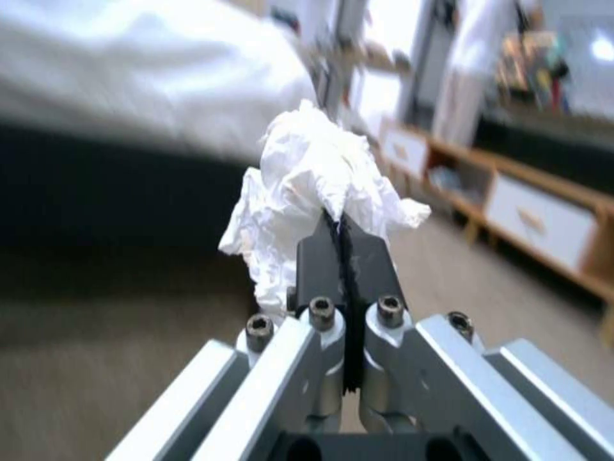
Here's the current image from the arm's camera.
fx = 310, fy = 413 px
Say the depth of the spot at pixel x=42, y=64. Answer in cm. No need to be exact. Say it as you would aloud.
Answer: Forty-seven centimetres
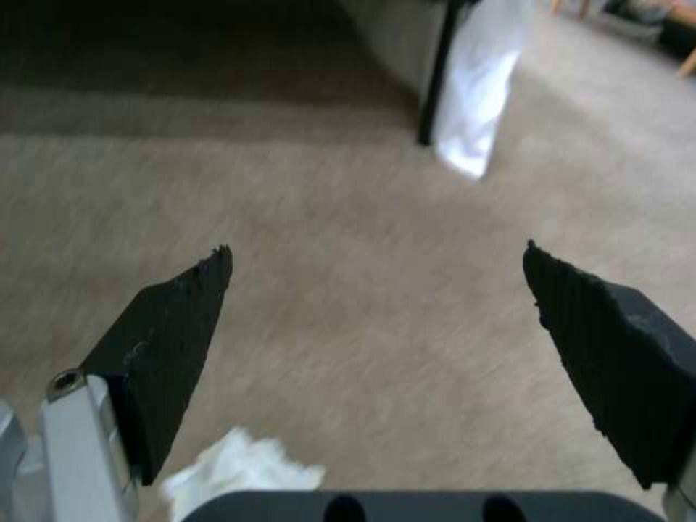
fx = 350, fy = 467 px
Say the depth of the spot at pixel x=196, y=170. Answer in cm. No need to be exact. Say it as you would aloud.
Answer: Fifty-two centimetres
